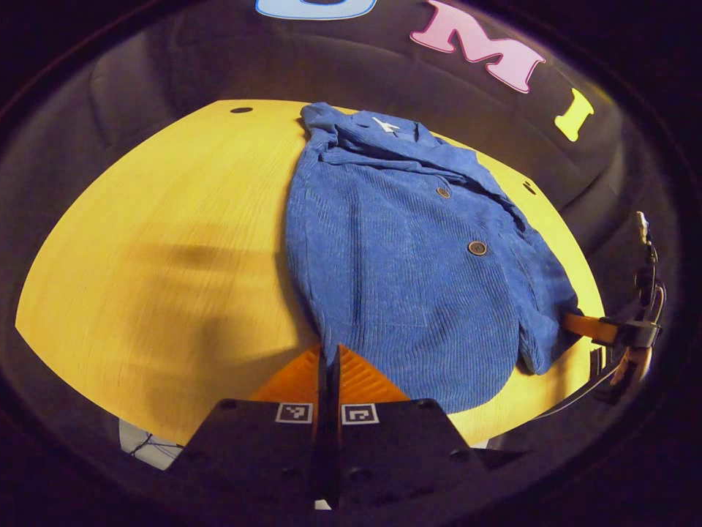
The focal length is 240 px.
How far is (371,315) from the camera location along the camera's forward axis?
165 millimetres

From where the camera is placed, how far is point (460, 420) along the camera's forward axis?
5.15 inches

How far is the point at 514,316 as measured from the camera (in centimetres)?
17.4

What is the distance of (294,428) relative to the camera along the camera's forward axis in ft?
0.19

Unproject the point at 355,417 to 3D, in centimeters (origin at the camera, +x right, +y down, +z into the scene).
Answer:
(0.3, 6.0, 6.5)

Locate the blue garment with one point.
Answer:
[401, 256]

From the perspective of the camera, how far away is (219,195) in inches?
8.62

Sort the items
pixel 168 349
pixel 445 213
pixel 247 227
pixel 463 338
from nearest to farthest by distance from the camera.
1. pixel 168 349
2. pixel 463 338
3. pixel 247 227
4. pixel 445 213

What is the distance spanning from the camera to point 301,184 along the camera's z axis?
236 mm

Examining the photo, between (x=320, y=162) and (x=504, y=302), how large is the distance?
0.29 meters

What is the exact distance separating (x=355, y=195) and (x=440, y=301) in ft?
0.50

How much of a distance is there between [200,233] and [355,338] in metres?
0.17

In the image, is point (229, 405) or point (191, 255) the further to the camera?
point (191, 255)

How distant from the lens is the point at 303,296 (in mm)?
164

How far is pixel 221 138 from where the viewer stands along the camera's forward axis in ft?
0.99

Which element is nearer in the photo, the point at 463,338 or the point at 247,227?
the point at 463,338

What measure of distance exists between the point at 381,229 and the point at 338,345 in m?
0.13

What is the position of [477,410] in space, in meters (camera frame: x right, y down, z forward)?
(0.111, 0.137, 0.137)
